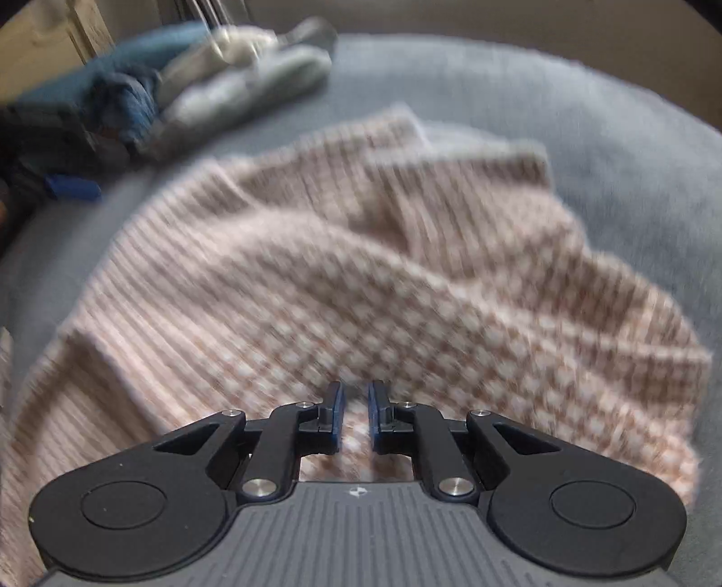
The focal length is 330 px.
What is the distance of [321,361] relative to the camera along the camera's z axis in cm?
15.4

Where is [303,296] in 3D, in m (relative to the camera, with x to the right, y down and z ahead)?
(-0.027, -0.007, 0.168)

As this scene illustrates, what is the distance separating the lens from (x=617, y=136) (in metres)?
0.29

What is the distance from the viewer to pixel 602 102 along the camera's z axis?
34.2 cm

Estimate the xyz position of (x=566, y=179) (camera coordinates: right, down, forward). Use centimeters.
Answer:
(20.4, -12.7, 26.5)

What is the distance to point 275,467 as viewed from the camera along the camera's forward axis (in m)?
0.06

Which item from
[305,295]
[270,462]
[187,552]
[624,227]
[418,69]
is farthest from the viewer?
[418,69]

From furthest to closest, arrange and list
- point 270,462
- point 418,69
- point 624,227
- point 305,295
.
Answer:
point 418,69 > point 624,227 > point 305,295 > point 270,462

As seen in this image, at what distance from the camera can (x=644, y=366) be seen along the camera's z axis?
4.95 inches

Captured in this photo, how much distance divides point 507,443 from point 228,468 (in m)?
0.07

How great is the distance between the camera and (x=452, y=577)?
0.116 ft

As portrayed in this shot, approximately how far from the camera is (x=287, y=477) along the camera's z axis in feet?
0.20

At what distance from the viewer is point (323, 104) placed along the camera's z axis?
493 mm

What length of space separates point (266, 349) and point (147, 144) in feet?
1.86

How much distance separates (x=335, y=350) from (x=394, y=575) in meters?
0.12

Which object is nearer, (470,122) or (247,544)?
(247,544)

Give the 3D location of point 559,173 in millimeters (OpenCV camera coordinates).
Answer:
(201, -136, 272)

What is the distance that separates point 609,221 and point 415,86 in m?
0.41

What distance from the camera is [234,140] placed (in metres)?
0.45

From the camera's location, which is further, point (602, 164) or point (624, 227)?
point (602, 164)

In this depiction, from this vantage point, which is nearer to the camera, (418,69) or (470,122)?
(470,122)

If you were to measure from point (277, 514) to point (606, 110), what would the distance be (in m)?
0.57

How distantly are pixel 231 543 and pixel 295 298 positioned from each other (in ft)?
0.45
